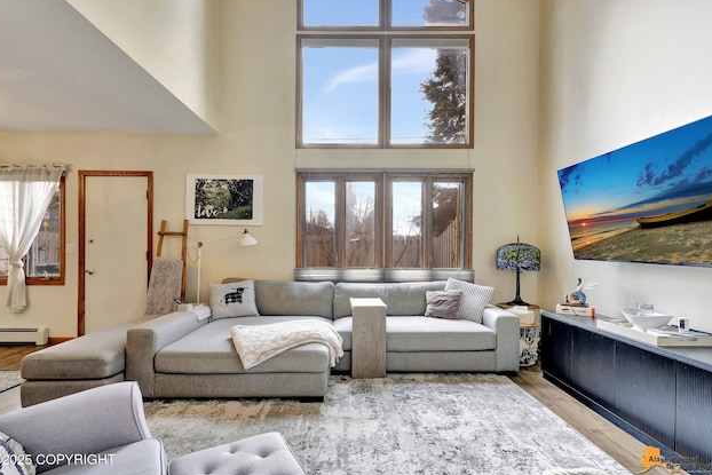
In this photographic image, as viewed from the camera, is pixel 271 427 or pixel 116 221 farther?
pixel 116 221

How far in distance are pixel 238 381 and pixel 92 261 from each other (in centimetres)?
279

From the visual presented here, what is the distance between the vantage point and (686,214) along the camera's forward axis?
2221 millimetres

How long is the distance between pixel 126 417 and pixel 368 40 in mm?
4476

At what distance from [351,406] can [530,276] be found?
2877 millimetres

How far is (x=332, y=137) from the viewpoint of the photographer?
4.59 meters

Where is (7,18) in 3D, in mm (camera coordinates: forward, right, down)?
(2086, -1924, -1207)

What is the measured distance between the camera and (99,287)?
174 inches

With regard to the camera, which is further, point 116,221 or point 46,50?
point 116,221

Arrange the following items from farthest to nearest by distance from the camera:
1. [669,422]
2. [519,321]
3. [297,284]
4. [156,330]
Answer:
[297,284], [519,321], [156,330], [669,422]

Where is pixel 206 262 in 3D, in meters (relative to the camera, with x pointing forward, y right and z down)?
(4.49, -1.78, 0.30)

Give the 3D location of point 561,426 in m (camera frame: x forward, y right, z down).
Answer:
(2.50, 1.36, 1.25)

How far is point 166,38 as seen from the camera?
10.0 ft

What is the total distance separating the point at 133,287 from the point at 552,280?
15.8 feet

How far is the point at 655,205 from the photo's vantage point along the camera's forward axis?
8.03 ft

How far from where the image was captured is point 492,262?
4.54 meters

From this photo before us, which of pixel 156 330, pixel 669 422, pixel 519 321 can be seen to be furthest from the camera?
pixel 519 321

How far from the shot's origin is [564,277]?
3986mm

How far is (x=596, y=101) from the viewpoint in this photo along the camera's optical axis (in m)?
3.42

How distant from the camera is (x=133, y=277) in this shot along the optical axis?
14.6 ft

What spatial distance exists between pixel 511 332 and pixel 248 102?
382 centimetres

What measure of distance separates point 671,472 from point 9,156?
21.6 feet
